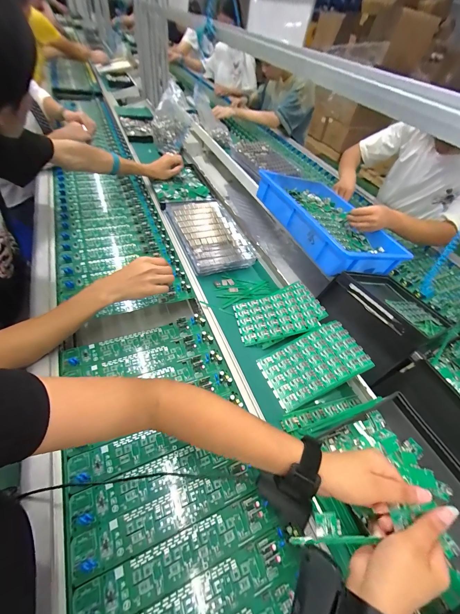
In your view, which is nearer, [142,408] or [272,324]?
[142,408]

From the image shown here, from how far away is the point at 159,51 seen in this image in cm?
124.7

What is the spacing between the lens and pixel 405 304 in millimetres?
608

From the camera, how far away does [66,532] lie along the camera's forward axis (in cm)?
32.7

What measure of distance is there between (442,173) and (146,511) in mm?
1180

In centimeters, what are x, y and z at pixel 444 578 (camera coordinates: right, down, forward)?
(20.3, 25.7, 24.2)

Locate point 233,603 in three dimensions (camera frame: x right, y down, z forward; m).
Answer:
(0.004, 0.356, 0.308)

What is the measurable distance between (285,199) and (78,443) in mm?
705

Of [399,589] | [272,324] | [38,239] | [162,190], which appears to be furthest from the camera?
[162,190]

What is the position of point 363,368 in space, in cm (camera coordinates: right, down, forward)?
(24.5, 11.3, 46.9)

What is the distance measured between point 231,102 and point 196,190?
116.3 cm

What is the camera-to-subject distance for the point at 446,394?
466mm

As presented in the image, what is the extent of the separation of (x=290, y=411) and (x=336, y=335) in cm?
17.5

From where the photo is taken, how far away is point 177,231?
2.348 feet

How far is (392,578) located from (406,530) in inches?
1.84

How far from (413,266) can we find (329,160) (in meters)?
1.910

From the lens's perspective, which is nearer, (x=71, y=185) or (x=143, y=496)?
(x=143, y=496)

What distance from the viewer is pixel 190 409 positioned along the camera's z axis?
0.302m

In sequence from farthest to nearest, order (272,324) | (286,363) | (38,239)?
(38,239)
(272,324)
(286,363)

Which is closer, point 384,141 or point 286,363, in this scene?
point 286,363

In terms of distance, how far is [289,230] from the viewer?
0.712 metres

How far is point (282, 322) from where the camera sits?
0.549 metres

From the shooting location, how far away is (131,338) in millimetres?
517
